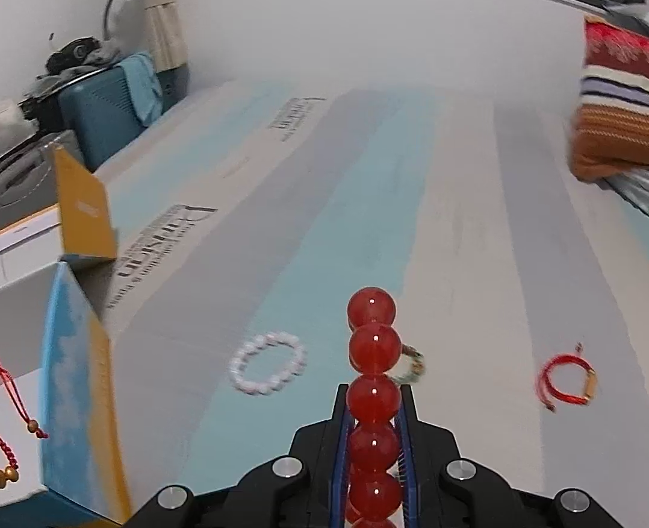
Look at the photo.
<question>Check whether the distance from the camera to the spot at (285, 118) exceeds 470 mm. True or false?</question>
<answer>True.</answer>
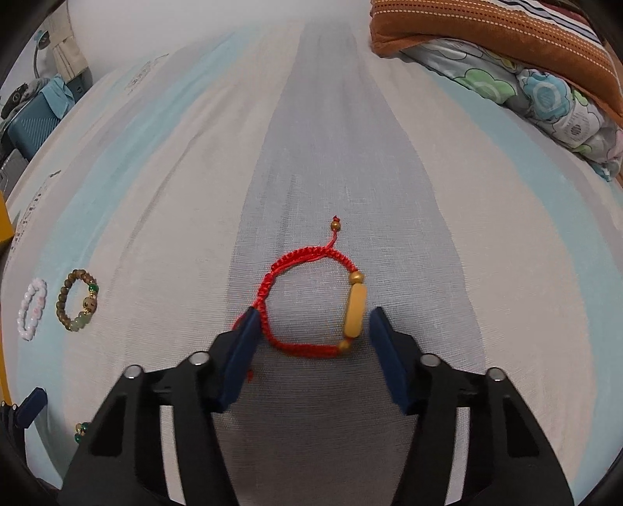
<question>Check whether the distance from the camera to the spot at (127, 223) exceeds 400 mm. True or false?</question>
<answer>False.</answer>
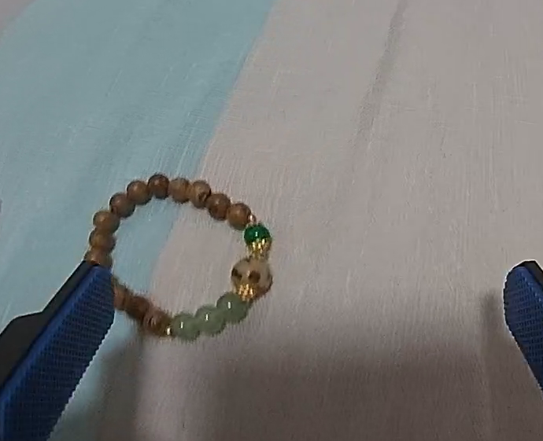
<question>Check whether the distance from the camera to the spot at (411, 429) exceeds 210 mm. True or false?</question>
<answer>False.</answer>
